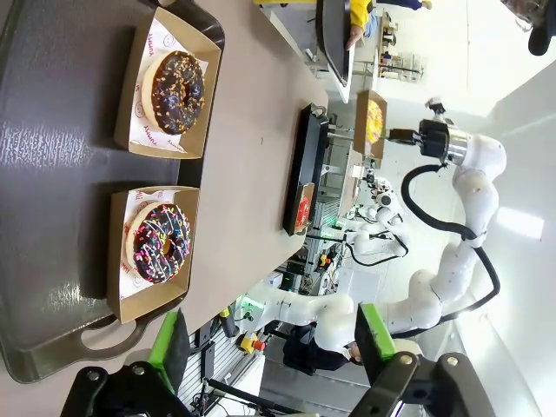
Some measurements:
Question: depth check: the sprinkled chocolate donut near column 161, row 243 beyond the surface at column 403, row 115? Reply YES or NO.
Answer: NO.

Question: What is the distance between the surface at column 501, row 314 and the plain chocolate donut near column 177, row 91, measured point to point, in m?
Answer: 3.16 m.

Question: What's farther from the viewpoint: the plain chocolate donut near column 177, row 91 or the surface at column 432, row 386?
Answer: The plain chocolate donut near column 177, row 91.

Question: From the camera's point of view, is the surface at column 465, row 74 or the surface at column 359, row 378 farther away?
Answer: The surface at column 359, row 378.

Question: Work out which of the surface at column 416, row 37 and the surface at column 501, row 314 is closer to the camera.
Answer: The surface at column 501, row 314.

